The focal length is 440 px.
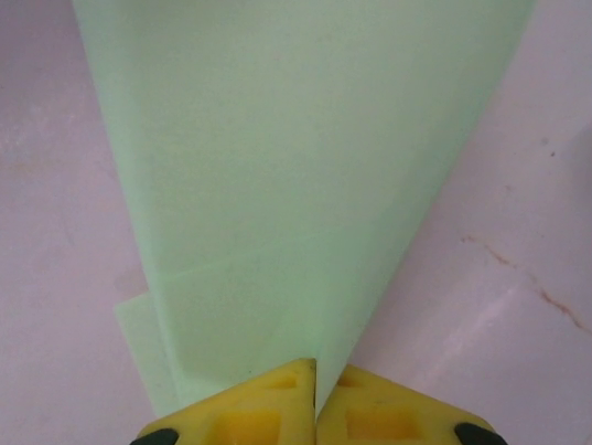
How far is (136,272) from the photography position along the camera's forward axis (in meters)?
0.094

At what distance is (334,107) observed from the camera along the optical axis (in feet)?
0.339

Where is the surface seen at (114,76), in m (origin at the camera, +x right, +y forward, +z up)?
(-0.040, 0.097, 0.032)

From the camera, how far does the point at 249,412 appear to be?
71mm

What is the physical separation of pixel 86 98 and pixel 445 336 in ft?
0.319

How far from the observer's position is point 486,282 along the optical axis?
102 mm

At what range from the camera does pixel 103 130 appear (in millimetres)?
96

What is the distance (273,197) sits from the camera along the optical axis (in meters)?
0.099

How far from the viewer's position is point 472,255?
102 millimetres

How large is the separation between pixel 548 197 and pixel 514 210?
1.0 centimetres

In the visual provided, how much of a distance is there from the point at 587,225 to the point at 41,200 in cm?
12.8

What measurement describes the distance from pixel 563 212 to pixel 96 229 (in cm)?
11.0

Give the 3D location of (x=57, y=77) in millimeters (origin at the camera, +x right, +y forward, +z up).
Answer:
(-52, 96, 32)

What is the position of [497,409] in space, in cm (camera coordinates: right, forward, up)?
(4.7, 10.0, -4.4)

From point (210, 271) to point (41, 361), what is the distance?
1.53 inches

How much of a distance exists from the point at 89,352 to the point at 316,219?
0.057 metres

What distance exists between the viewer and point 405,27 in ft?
0.350

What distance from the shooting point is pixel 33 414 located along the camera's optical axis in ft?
0.296
